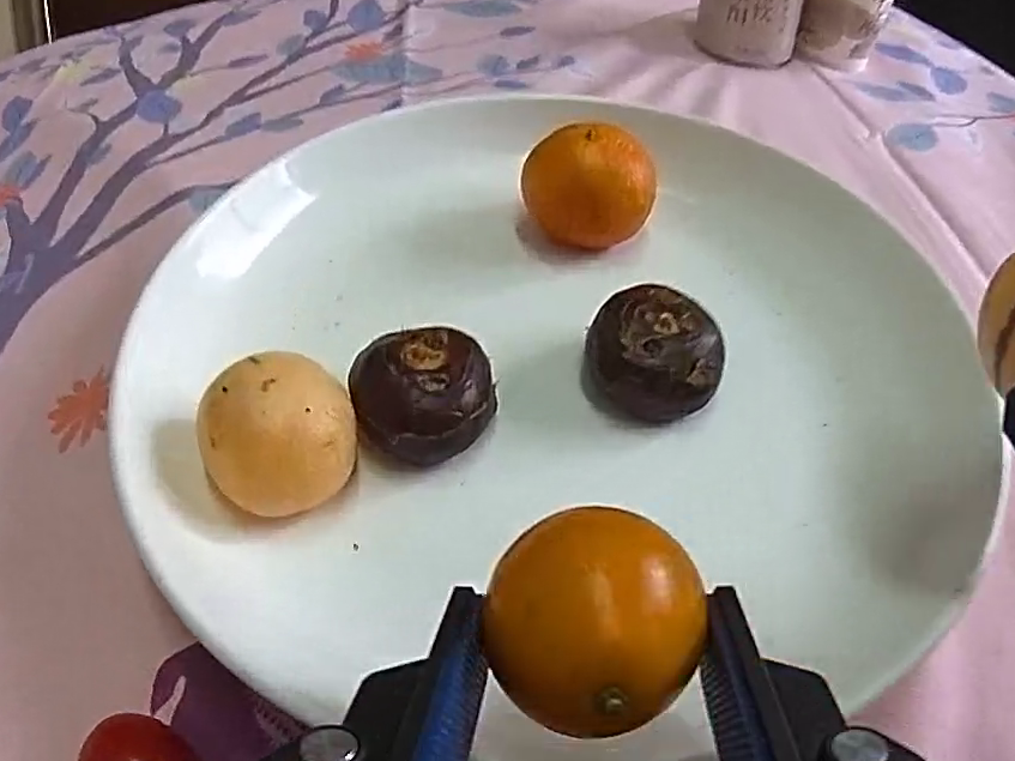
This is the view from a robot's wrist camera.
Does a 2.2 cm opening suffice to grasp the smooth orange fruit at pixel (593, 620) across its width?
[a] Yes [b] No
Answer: [b]
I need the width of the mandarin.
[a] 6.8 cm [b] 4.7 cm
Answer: [b]
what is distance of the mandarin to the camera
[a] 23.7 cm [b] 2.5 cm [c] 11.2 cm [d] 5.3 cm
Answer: [a]
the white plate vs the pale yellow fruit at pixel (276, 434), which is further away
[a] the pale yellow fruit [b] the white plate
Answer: [b]
